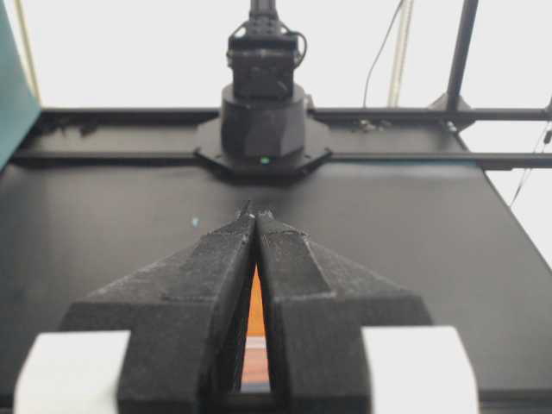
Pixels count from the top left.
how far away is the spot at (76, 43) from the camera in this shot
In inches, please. About 47.6 inches.
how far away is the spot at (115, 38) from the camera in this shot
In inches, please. About 47.2 inches.
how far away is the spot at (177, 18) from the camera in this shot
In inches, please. About 46.2 inches.
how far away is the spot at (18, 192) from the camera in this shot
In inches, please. About 29.3 inches.
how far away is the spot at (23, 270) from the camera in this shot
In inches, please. About 23.3 inches.
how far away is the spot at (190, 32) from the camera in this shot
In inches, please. About 46.8 inches.
